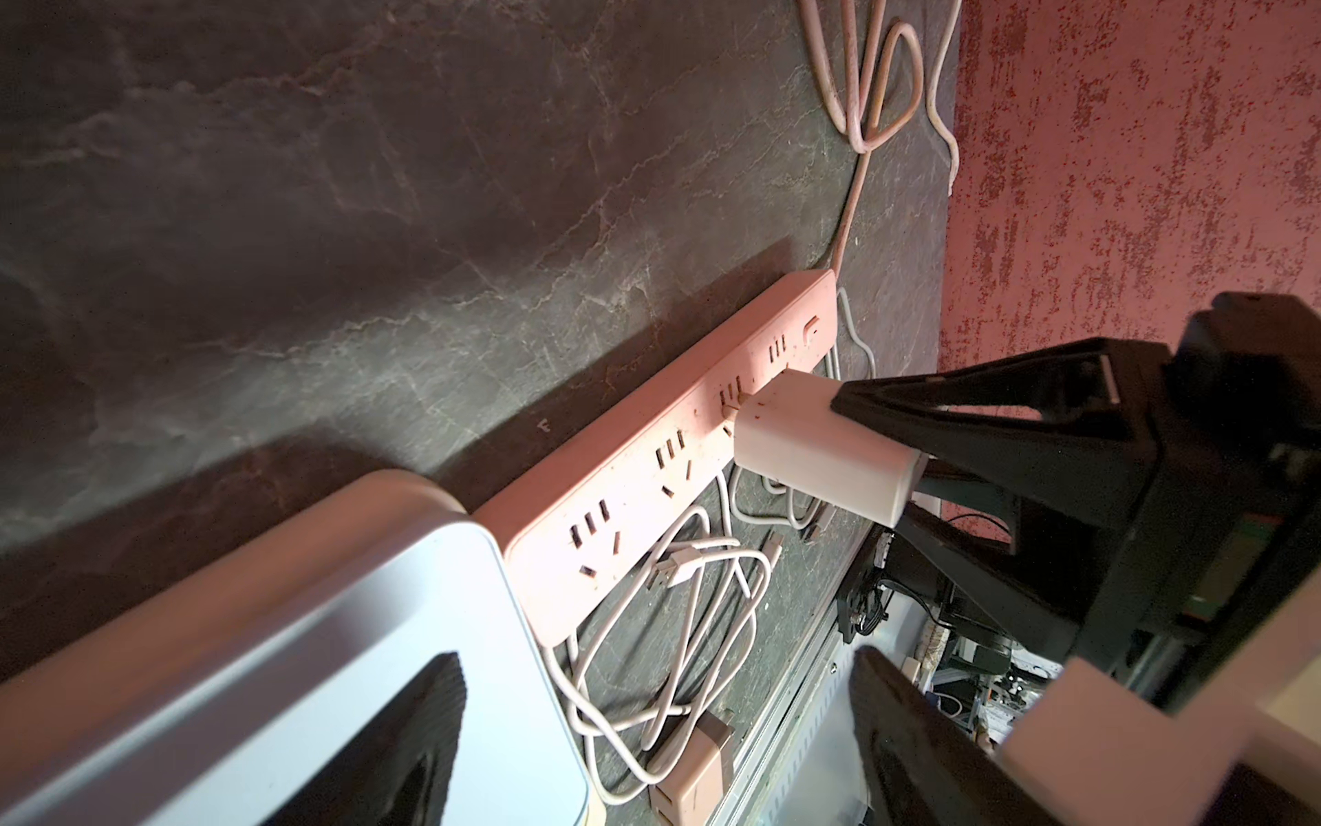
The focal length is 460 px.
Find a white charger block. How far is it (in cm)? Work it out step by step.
Location: (805, 445)
Endpoints: (742, 404), (918, 478)
Apparent size = √((918 − 742)² + (478 − 404)²) = 191 px
True size ≈ 6.1 cm
Distance from the camera = focal length × true size ÷ apparent size = 460 × 6.1 ÷ 191 = 14.7 cm
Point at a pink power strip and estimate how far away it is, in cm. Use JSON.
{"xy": [589, 509], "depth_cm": 15.0}
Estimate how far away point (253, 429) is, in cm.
10.6
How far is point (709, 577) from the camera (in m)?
0.268
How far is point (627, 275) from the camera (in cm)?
18.5
